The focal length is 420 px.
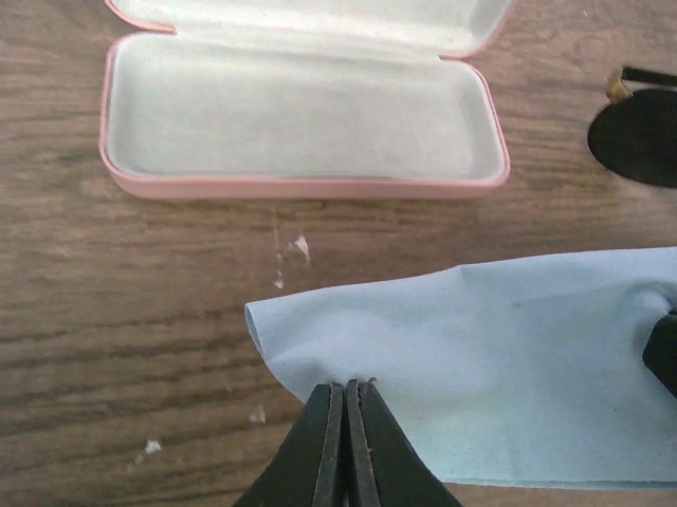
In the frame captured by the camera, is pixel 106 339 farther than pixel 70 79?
No

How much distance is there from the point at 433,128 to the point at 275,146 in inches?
2.93

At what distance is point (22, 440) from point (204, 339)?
0.192 ft

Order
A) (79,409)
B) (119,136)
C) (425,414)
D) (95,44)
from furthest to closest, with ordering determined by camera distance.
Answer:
(95,44) → (119,136) → (79,409) → (425,414)

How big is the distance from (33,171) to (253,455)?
0.129 metres

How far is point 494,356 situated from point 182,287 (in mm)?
107

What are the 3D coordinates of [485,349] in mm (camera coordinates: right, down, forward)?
(40, 26, 117)

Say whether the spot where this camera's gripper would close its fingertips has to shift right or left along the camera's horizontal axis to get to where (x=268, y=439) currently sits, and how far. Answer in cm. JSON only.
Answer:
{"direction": "left", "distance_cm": 2.6}

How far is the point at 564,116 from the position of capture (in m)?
0.225

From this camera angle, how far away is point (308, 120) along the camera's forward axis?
180 mm

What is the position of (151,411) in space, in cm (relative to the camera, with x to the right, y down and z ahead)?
(-6.2, 5.0, 13.3)

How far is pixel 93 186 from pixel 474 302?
0.141 meters

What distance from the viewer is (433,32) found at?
19.1 cm

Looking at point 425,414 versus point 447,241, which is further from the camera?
point 447,241

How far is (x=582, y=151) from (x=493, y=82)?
6.0 centimetres

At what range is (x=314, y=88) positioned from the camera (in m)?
0.184

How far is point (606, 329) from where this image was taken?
0.118 meters

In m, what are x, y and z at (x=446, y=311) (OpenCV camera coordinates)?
(0.029, 0.015, 0.116)

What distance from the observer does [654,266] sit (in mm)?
116

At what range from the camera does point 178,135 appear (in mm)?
163

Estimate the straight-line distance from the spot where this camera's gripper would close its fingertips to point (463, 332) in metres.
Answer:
0.042

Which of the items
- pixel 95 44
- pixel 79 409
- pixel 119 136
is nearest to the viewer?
pixel 79 409

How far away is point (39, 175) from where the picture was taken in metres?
0.150

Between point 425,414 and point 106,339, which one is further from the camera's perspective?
point 106,339

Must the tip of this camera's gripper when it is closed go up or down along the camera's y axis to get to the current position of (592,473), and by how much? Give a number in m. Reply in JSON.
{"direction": "down", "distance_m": 0.027}

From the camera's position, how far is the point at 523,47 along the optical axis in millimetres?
237

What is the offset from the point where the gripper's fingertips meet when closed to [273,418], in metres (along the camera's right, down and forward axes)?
(-0.024, 0.021, 0.046)
